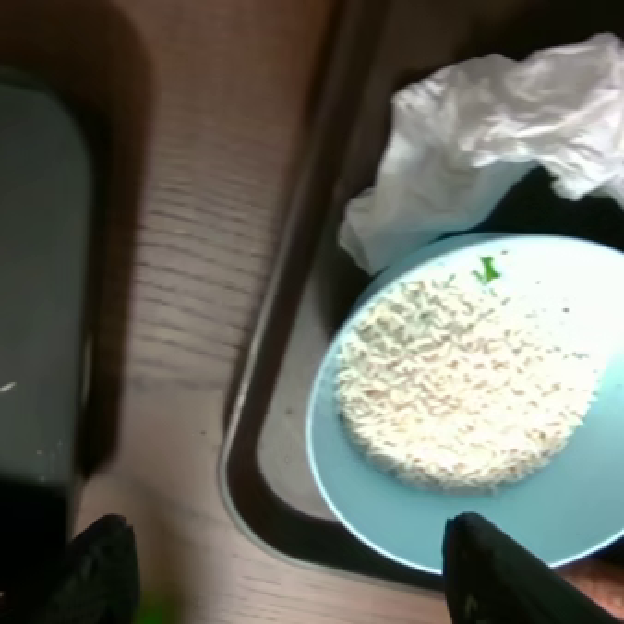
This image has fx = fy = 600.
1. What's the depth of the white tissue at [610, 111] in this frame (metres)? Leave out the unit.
0.152
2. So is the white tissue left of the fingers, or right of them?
right
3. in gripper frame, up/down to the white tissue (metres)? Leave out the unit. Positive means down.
-0.056
